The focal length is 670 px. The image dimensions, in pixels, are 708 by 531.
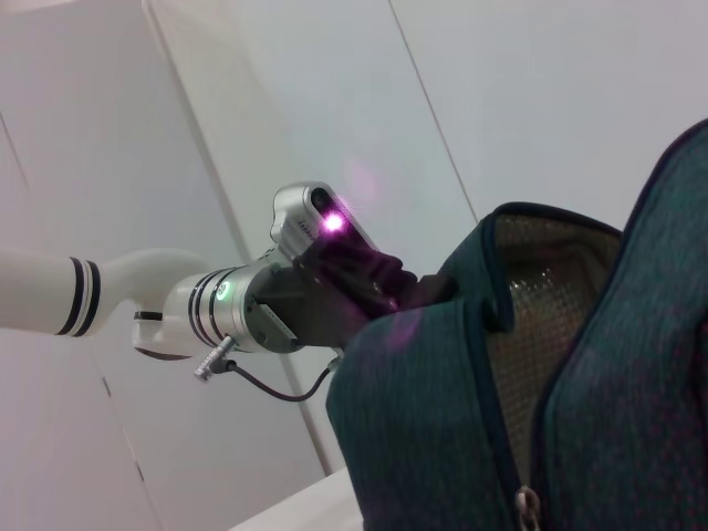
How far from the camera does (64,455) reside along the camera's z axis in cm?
140.8

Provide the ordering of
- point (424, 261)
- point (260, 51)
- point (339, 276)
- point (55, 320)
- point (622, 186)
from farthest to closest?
point (260, 51) > point (424, 261) > point (622, 186) > point (55, 320) > point (339, 276)

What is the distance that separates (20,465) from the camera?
4.529 ft

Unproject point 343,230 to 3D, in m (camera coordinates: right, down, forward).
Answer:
(-0.012, -0.026, 0.458)

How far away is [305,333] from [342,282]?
0.261ft

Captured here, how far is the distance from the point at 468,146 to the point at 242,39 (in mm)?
564

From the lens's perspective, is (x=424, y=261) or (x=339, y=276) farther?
(x=424, y=261)

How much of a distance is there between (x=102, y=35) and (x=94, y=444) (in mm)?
915

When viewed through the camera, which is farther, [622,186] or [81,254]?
[81,254]

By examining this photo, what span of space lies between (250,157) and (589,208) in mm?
836

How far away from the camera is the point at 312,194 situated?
0.463m

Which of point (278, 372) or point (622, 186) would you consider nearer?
point (622, 186)

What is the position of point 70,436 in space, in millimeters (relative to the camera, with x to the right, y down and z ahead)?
(-610, 352, 1417)

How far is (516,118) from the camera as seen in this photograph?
690 millimetres

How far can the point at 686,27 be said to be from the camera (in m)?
0.521

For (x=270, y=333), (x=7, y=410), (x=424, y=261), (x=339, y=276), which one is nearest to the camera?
(x=339, y=276)

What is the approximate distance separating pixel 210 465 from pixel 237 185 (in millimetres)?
621

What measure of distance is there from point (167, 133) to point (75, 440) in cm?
70.7

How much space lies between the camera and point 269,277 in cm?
40.0

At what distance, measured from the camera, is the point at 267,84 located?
1.129 meters

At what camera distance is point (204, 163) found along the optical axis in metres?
1.578

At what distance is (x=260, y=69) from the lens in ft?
3.706

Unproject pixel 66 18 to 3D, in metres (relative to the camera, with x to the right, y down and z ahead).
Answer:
(-0.669, -0.570, 1.538)
